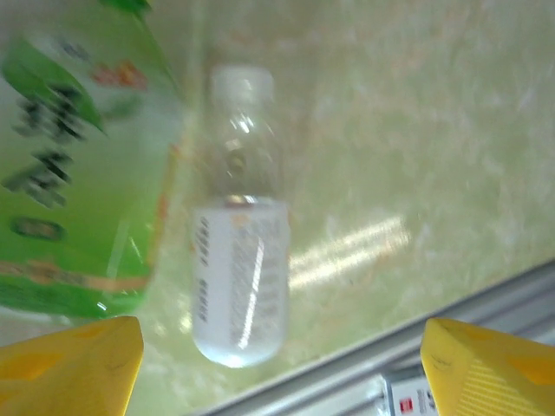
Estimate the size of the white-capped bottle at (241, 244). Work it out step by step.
Real size ≈ 20.4 cm
Opposite edges: (239, 367), (246, 66)
Size in pixels = √((246 - 239)² + (367 - 66)²) = 301 px
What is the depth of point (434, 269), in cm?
30.5
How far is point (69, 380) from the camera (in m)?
0.065
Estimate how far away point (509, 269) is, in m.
0.322
